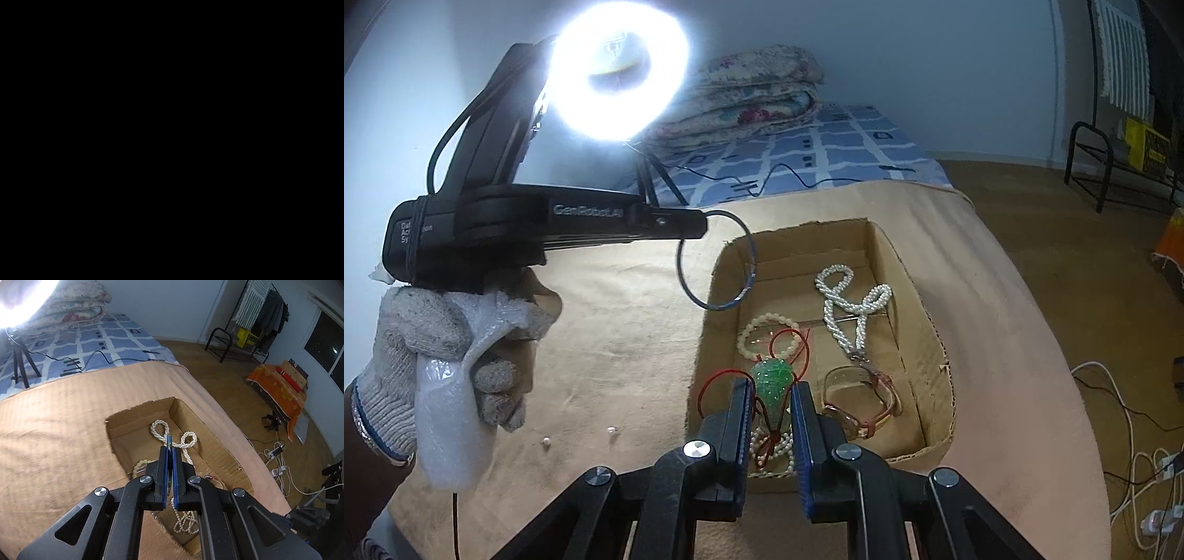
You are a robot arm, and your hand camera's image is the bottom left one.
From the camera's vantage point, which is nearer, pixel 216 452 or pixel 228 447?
pixel 216 452

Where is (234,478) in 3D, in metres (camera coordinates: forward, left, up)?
(0.248, -0.123, -0.116)

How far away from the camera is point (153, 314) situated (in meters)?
1.248

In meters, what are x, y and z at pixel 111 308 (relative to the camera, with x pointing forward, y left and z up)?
(0.965, 0.570, 1.056)

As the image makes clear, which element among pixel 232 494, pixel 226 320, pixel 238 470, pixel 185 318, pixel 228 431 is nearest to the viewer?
pixel 232 494

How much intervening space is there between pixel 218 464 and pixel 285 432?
135.0cm

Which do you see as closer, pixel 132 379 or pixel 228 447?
pixel 228 447

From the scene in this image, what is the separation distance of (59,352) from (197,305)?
5.556ft

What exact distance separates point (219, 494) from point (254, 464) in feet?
1.131

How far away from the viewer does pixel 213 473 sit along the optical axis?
278 millimetres

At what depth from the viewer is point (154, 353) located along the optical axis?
0.574 meters

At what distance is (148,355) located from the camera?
0.549m

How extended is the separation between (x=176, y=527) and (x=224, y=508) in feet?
0.593

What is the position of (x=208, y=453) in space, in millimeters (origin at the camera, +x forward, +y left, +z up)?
(284, -75, -70)

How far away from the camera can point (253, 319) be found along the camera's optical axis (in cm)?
136.5

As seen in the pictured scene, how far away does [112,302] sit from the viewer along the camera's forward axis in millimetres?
920

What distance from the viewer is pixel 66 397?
0.288m

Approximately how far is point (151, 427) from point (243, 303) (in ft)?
5.969

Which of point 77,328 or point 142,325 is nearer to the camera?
point 77,328

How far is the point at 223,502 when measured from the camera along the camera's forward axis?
6.4cm

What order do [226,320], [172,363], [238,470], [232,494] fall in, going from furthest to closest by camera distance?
[226,320]
[172,363]
[238,470]
[232,494]

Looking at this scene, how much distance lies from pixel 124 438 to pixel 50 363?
0.452m

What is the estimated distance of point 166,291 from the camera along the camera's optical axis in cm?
105.8
